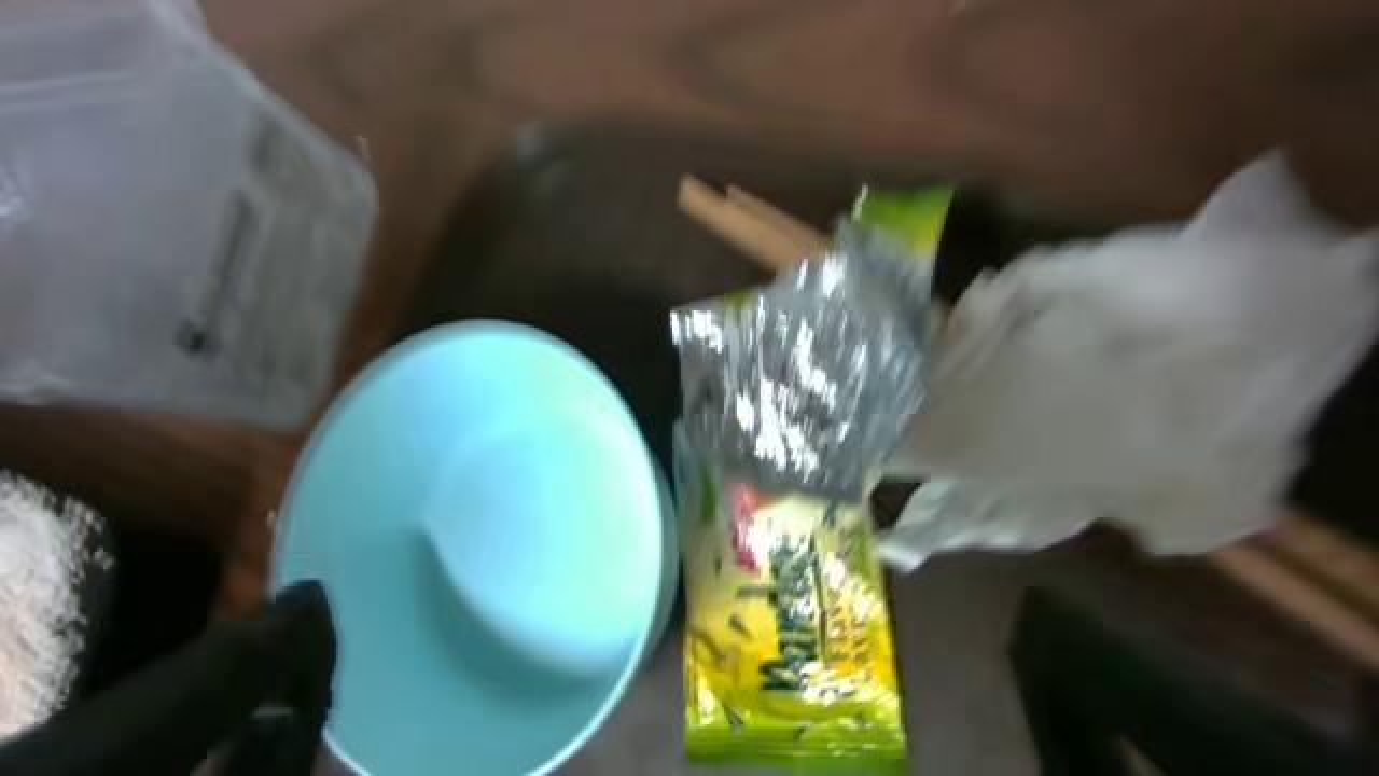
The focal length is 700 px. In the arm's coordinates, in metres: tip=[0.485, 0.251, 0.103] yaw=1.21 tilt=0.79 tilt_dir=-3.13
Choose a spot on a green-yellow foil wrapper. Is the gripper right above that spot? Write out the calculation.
Green-yellow foil wrapper: at (787, 583)
Going straight down, the gripper lands at: (815, 622)
Offset right in the image ~ -0.007 m
Offset up in the image ~ 0.009 m
Image right, in the arm's axes = (cos(yaw), sin(yaw)) = (cos(1.21), sin(1.21)) = (0.353, 0.936)
Image up, in the arm's axes = (-sin(yaw), cos(yaw)) = (-0.936, 0.353)
Move = offset right * image right + offset up * image up = -0.007 * (0.353, 0.936) + 0.009 * (-0.936, 0.353) = (-0.011, -0.003) m
Goal = tip + move = (0.485, 0.251) + (-0.011, -0.003) = (0.474, 0.248) m
Distance to move = sqrt((-0.011)**2 + (-0.003)**2) = 0.011 m
Lined up (within 0.02 m)? 0.011 < 0.02, so yes
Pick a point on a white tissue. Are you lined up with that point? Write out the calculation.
White tissue: at (1143, 410)
Going straight down, the gripper lands at: (815, 622)
Offset right in the image ~ 0.077 m
Offset up in the image ~ 0.044 m
Image right, in the arm's axes = (cos(yaw), sin(yaw)) = (cos(1.21), sin(1.21)) = (0.353, 0.936)
Image up, in the arm's axes = (-sin(yaw), cos(yaw)) = (-0.936, 0.353)
Move = offset right * image right + offset up * image up = 0.077 * (0.353, 0.936) + 0.044 * (-0.936, 0.353) = (-0.014, 0.088) m
Goal = tip + move = (0.485, 0.251) + (-0.014, 0.088) = (0.471, 0.339) m
Distance to move = sqrt((-0.014)**2 + 0.088**2) = 0.089 m
Lined up (within 0.02 m)? 0.089 >= 0.02, so no
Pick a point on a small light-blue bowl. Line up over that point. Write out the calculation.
Small light-blue bowl: at (477, 542)
Going straight down, the gripper lands at: (815, 622)
Offset right in the image ~ -0.109 m
Offset up in the image ~ 0.023 m
Image right, in the arm's axes = (cos(yaw), sin(yaw)) = (cos(1.21), sin(1.21)) = (0.353, 0.936)
Image up, in the arm's axes = (-sin(yaw), cos(yaw)) = (-0.936, 0.353)
Move = offset right * image right + offset up * image up = -0.109 * (0.353, 0.936) + 0.023 * (-0.936, 0.353) = (-0.060, -0.094) m
Goal = tip + move = (0.485, 0.251) + (-0.060, -0.094) = (0.425, 0.157) m
Distance to move = sqrt((-0.060)**2 + (-0.094)**2) = 0.112 m
Lined up before moving (within 0.02 m)? 0.112 >= 0.02, so no
